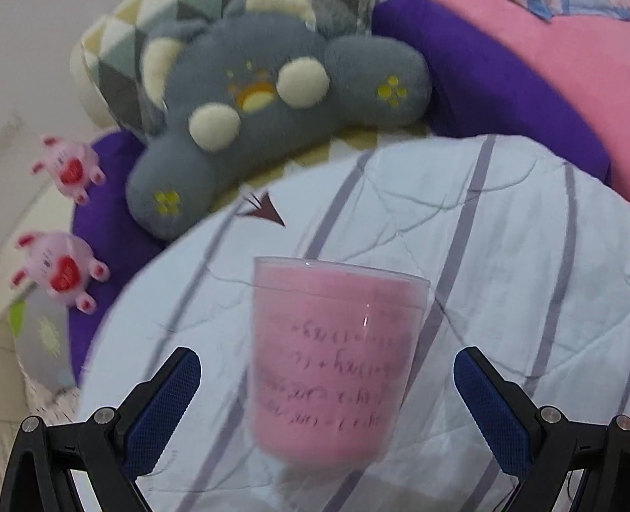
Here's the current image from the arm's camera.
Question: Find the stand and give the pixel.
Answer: The camera can't see the stand from here.

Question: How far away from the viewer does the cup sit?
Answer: Its depth is about 8.5 centimeters.

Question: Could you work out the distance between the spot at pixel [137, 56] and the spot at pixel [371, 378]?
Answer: Best guess: 71.8 centimeters.

